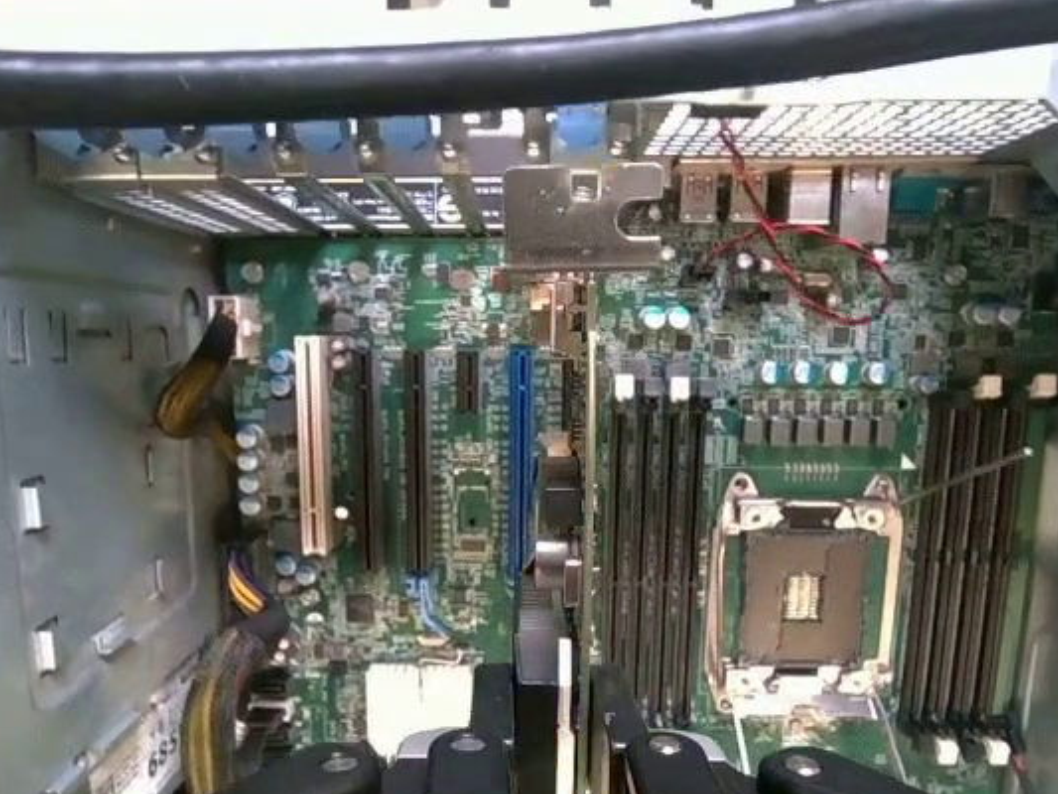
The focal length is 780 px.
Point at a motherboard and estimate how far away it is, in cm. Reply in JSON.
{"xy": [765, 503], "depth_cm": 30.7}
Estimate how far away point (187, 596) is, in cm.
29.1
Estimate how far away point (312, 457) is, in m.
0.303
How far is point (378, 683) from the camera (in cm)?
32.2
